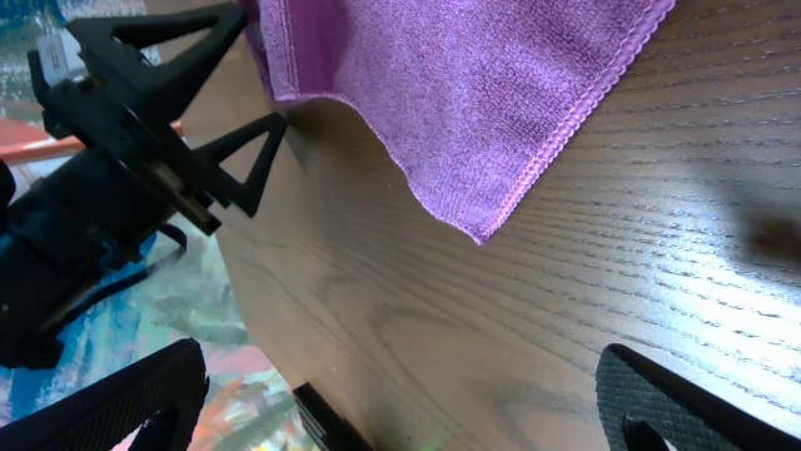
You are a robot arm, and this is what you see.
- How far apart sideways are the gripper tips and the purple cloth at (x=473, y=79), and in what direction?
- Right 2.7 centimetres.
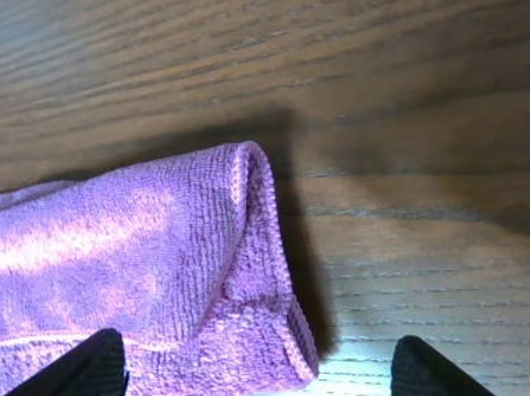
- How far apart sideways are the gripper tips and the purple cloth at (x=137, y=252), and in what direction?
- Left 4.7 centimetres.
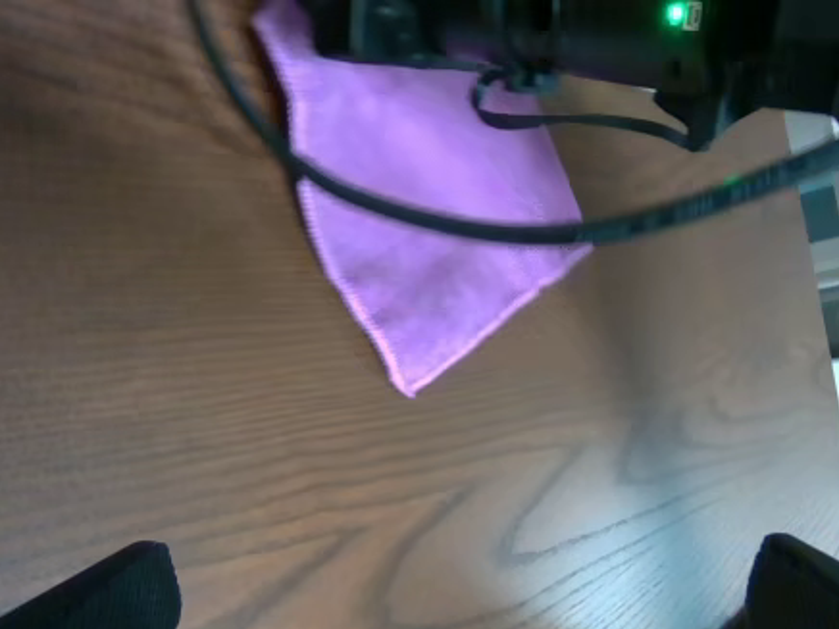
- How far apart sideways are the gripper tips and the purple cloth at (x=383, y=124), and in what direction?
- Left 3.7 centimetres.
